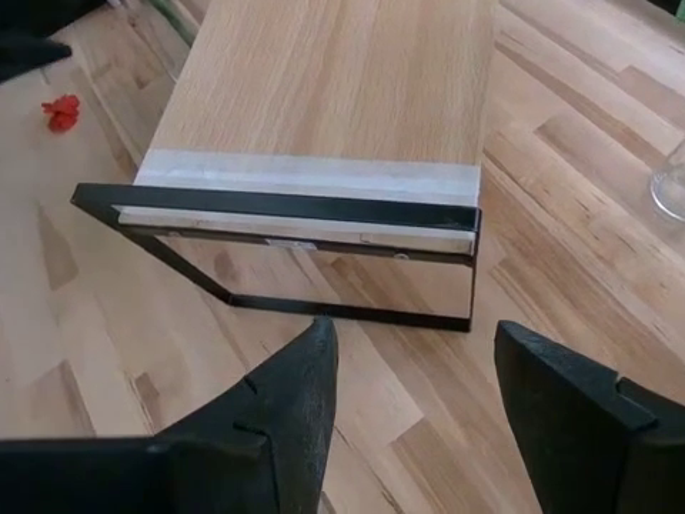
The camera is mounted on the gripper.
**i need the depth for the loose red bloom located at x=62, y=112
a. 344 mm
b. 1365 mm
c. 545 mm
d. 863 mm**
c.

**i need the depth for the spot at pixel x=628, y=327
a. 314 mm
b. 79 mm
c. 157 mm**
a.

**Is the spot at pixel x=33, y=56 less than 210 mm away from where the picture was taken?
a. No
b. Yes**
a.

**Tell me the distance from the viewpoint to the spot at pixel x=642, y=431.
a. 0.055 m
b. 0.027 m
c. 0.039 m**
a.

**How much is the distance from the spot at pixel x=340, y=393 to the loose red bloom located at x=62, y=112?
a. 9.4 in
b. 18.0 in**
b.

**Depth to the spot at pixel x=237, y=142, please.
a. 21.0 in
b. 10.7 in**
b.

